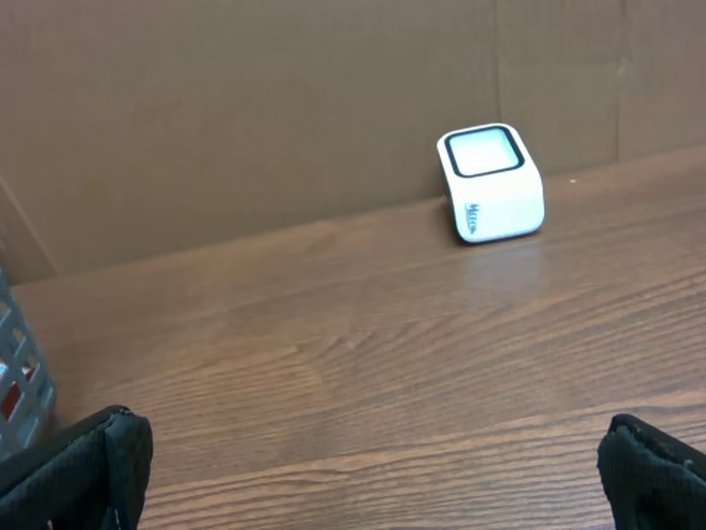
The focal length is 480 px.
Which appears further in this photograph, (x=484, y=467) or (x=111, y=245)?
(x=111, y=245)

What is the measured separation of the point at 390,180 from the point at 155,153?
29.5 centimetres

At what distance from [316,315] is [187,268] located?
0.230 meters

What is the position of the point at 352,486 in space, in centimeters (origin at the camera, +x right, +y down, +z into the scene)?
(0.0, 13.2, 28.3)

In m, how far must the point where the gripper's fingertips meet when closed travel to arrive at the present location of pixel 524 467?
0.213

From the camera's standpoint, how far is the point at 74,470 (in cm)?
7.7

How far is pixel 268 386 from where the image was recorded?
14.80 inches

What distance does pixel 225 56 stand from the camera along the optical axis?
1.791ft

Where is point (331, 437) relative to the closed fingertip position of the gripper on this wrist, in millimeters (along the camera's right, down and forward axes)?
(-17, 81, 223)

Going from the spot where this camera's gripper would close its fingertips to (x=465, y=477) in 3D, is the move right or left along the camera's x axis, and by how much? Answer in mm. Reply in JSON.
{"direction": "right", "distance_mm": 62}

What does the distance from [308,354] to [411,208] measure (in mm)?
278

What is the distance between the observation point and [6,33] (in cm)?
53.7

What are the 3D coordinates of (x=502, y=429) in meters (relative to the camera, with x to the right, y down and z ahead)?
(0.093, 0.102, 0.293)

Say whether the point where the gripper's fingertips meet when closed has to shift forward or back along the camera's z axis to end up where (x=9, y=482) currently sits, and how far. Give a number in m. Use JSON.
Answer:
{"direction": "back", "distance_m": 0.029}

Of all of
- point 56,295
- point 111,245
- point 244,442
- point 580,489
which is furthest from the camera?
point 111,245

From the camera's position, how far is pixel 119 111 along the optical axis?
1.891 feet

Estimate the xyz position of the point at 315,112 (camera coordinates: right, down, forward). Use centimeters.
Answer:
(-4.5, -18.3, 57.6)

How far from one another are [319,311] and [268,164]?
24.3 cm

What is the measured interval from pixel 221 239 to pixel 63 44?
0.280 metres

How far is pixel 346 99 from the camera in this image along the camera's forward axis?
22.35 inches

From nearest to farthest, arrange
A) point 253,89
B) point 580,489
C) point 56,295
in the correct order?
1. point 580,489
2. point 253,89
3. point 56,295

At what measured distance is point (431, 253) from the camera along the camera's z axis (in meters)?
0.498

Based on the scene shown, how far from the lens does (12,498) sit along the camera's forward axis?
2.55 inches

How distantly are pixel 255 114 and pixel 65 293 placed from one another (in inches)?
12.97

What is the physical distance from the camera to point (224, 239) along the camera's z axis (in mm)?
657

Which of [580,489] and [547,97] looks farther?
[547,97]
